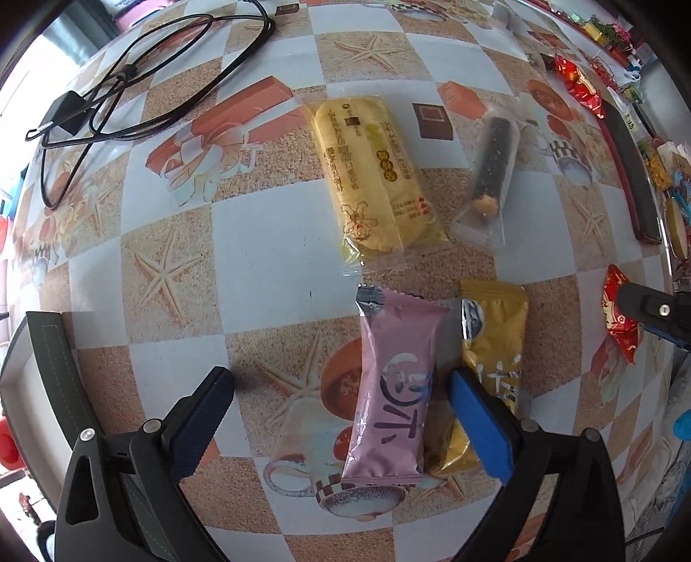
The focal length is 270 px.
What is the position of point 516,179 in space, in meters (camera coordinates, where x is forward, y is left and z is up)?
(0.119, -0.102, 0.066)

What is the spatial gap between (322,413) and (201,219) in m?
0.110

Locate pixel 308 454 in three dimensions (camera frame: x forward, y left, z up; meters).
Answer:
(0.113, 0.016, -0.079)

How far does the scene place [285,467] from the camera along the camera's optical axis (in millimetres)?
113

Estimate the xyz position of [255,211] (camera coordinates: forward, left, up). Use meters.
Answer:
(0.115, 0.040, 0.038)

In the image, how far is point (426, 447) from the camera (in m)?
0.112

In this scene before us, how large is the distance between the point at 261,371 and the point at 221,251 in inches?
2.31

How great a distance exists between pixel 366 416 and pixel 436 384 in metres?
0.039

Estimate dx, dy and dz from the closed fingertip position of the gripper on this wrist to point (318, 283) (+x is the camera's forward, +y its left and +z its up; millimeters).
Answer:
(-16, 9, 39)

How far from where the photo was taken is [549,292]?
116 mm

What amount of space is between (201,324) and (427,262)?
109 mm

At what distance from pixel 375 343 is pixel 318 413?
1.75 inches

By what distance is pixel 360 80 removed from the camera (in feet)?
0.384

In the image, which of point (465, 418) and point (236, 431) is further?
point (236, 431)

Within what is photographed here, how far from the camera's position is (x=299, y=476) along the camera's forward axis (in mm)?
112

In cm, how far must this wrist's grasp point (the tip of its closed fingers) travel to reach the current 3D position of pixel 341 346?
2.0

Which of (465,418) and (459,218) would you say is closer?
(465,418)

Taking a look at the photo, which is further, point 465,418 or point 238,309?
point 238,309

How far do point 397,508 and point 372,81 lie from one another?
0.246 m

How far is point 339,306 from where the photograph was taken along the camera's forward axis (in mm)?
115

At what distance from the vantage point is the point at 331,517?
112mm

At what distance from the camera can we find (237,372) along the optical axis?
0.373 feet

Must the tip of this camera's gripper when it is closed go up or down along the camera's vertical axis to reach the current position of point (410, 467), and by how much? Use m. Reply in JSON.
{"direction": "down", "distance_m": 0.045}

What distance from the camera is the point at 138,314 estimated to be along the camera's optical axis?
11.3 centimetres

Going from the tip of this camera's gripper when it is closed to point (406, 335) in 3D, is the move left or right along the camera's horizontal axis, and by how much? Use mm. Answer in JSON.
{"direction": "right", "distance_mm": 26}
